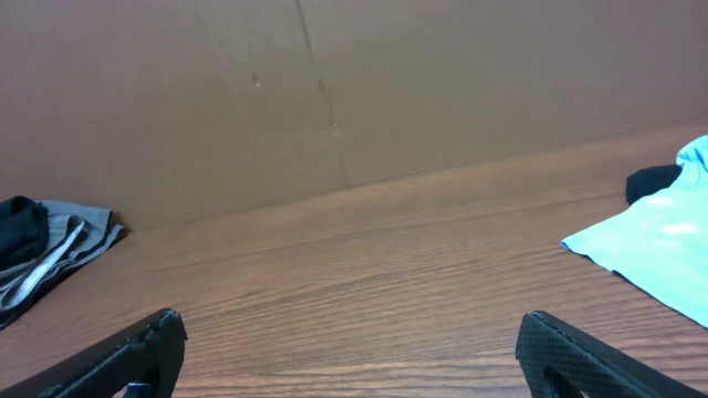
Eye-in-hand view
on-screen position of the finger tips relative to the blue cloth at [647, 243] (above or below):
below
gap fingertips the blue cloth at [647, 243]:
37 cm
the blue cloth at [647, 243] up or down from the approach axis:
down
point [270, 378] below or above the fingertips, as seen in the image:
below
